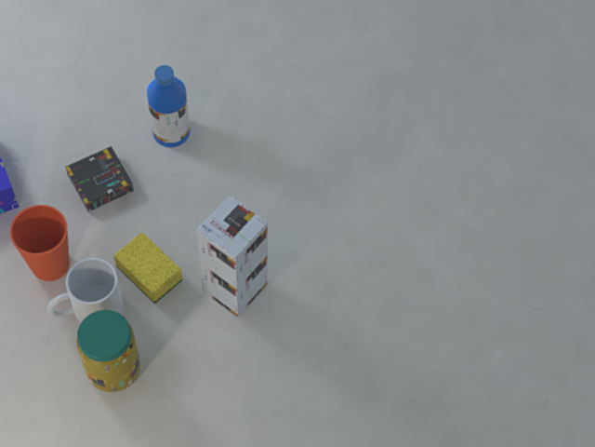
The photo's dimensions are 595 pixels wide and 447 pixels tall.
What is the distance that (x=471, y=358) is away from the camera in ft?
6.04

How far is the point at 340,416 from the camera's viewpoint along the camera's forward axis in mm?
1791

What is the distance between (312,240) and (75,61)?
53.3 cm

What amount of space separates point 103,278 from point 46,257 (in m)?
0.10

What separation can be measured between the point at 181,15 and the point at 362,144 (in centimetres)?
41.1

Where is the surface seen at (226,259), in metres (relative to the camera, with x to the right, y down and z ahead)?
(-0.101, 0.051, 1.712)

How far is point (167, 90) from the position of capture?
1.89 metres

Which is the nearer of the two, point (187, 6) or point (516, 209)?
point (516, 209)

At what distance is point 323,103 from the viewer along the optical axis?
2.06 meters

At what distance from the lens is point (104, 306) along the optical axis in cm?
179.0

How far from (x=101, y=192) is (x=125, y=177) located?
46mm

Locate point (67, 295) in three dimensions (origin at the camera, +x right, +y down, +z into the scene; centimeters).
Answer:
(-34.1, 10.7, 178.7)

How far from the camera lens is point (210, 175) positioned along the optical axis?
78.11 inches

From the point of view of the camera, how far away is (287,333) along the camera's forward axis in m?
1.85

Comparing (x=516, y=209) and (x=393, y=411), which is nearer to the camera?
(x=393, y=411)

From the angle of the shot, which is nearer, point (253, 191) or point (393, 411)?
point (393, 411)

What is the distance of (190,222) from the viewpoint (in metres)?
1.94

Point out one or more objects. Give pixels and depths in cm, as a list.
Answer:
- jar [108,350]: 169.3 cm
- sponge [148,267]: 185.7 cm
